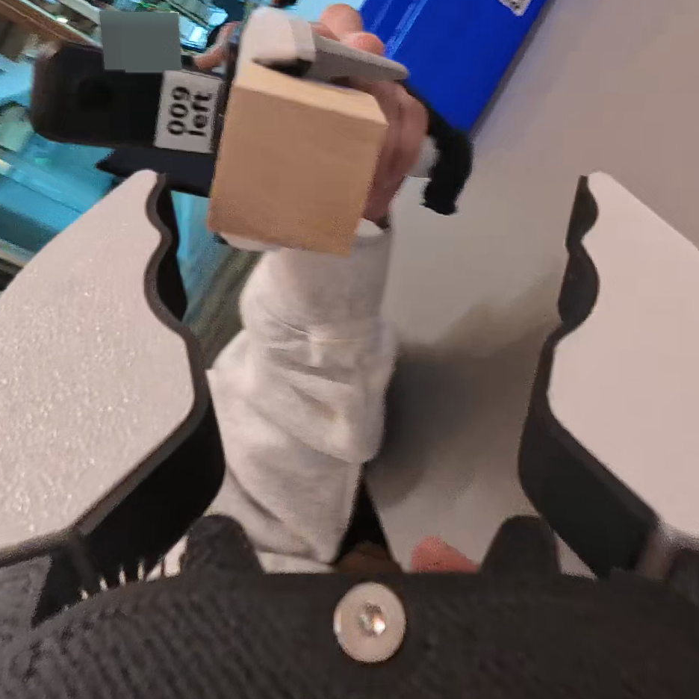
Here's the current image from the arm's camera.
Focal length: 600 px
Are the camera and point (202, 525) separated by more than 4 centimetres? Yes.
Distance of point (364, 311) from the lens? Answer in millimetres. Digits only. 355
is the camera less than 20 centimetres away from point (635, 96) No.
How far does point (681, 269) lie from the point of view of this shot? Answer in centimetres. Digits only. 9
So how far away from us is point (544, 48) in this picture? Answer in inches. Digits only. 18
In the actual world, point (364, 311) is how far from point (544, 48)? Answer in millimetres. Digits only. 289
